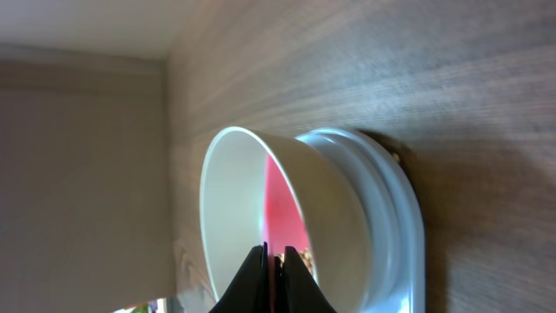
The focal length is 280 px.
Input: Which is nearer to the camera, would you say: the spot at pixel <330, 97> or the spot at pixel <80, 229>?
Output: the spot at pixel <330, 97>
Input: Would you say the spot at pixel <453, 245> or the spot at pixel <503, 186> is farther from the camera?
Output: the spot at pixel <453, 245>
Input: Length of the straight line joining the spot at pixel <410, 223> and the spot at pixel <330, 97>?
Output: approximately 12.8 cm
